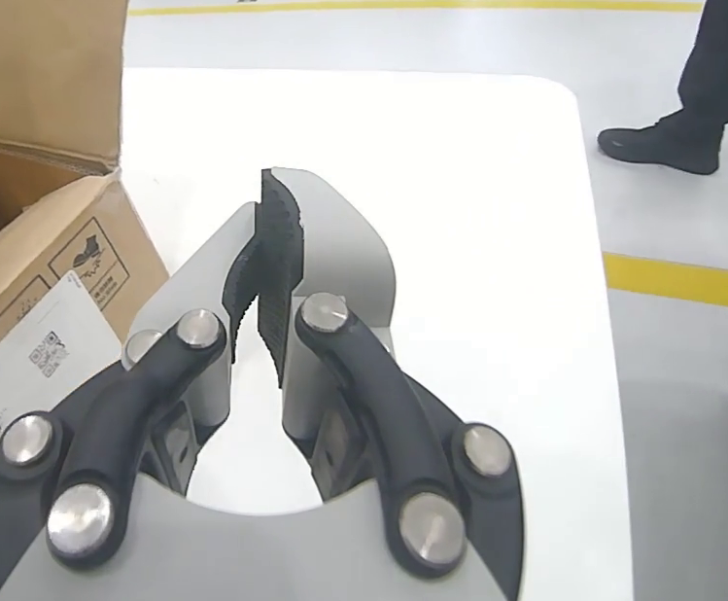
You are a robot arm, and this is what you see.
Looking at this photo, what's the depth of the bare table @ column 441, row 146? approximately 459 mm
Give me the range from the camera to the point at column 467, row 172. approximately 438 mm
Determine whether the point at column 613, row 32 is positioned at a distance of less than 3000 mm from the camera. Reply YES or NO. YES
Is the point at column 667, row 499 farther from the camera than the point at column 131, row 433, or is it the other way around? the point at column 667, row 499
